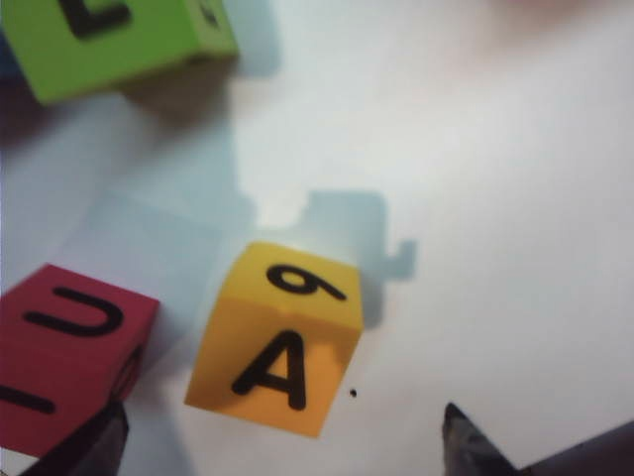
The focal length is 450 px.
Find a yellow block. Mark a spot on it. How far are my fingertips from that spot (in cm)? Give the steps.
Where the fingertips would meet: pixel (281, 419), depth: about 9.5 cm
Yellow block: pixel (275, 342), depth: about 15.2 cm
Forward = object depth - fingertip depth = 15.2 - 9.5 = 5.7 cm
Right of the fingertips: about -0.7 cm
Down from the fingertips: about -0.3 cm
Distance = sqrt(forward^2 + right^2 + down^2) = sqrt(5.7^2 + (-0.7)^2 + (-0.3)^2) = 5.8 cm
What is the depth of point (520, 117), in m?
0.17
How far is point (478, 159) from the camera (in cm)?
17.9
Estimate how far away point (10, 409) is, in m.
0.16
